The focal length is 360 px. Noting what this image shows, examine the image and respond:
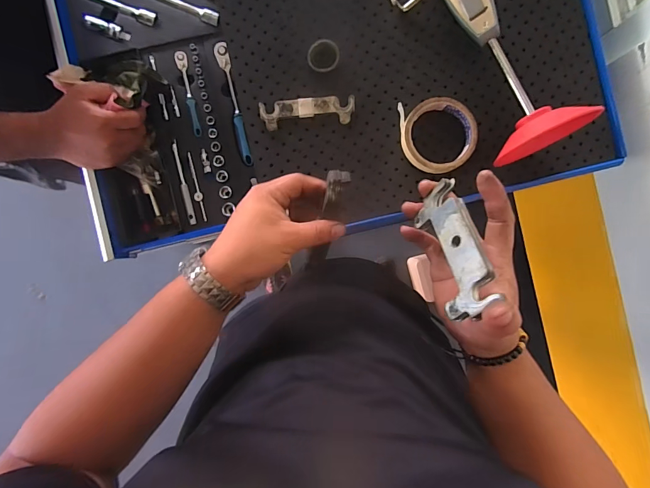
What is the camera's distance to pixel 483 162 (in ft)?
1.565

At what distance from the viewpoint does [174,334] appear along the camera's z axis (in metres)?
0.329

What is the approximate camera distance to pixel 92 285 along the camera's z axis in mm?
1877

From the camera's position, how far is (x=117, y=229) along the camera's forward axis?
21.19 inches

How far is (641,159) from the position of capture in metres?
0.495

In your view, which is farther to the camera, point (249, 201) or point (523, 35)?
point (523, 35)

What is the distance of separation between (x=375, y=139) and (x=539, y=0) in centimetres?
27.9

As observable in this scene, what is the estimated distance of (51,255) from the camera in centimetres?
170.2

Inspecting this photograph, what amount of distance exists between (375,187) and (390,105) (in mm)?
108

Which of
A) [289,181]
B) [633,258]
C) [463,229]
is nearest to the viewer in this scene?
[463,229]

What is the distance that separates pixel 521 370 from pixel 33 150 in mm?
616

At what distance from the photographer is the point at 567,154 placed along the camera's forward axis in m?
0.470

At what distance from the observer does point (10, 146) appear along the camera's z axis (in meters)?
0.440

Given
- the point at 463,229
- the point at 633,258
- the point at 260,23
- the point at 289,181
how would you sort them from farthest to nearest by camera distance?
1. the point at 633,258
2. the point at 260,23
3. the point at 289,181
4. the point at 463,229

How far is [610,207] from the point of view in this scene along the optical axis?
1.847ft

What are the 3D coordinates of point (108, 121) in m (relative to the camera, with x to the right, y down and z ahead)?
(-0.270, -0.153, 0.451)

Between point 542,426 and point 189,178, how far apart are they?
0.528 m

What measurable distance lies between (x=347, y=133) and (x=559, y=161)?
278mm

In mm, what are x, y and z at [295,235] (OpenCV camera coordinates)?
(-26, -8, 322)

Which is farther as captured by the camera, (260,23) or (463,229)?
(260,23)

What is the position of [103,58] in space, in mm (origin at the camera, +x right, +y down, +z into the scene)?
(-332, -277, 541)

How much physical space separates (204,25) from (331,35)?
21.9 centimetres

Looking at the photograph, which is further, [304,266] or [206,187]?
[304,266]
